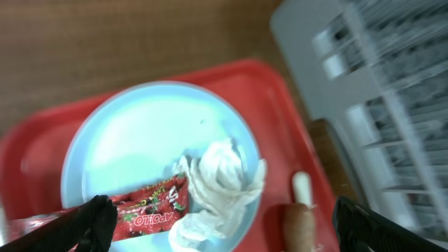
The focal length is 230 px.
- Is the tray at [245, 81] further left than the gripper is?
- No
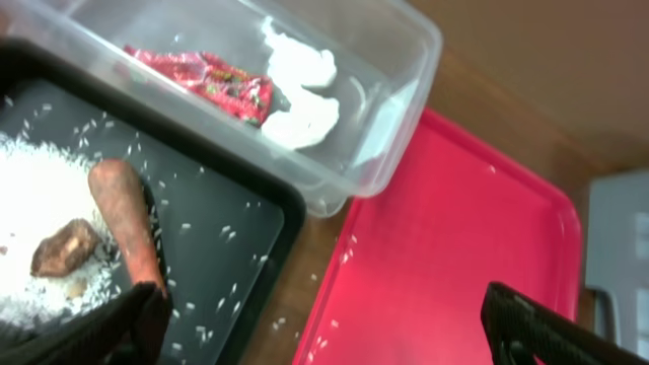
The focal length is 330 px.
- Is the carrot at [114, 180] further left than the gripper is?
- Yes
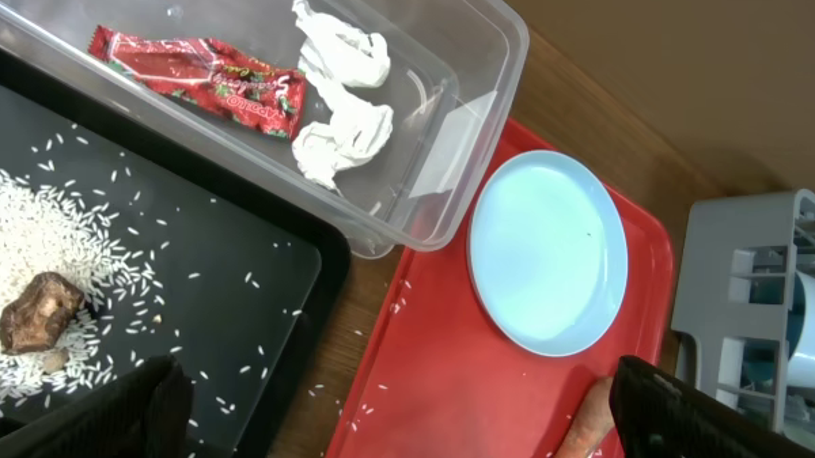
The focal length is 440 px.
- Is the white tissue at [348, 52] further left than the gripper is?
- Yes
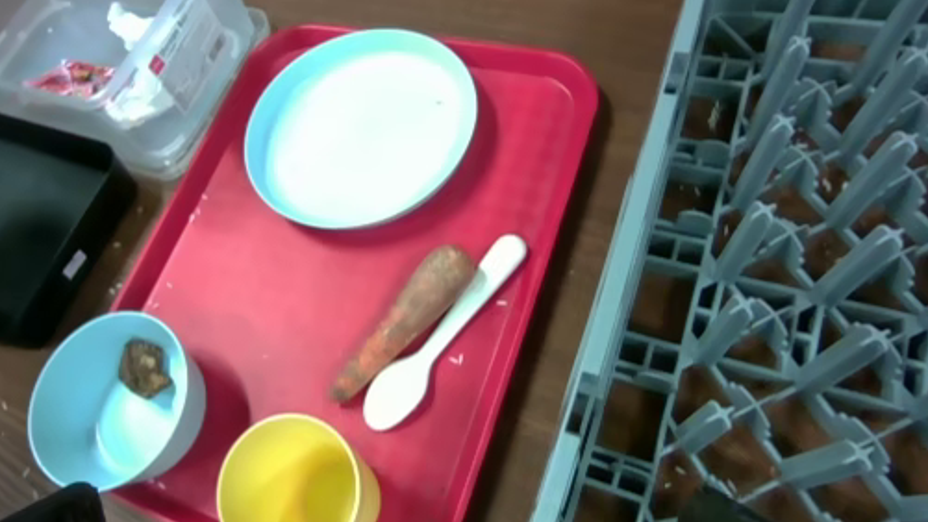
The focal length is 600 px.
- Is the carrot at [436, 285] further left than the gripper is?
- No
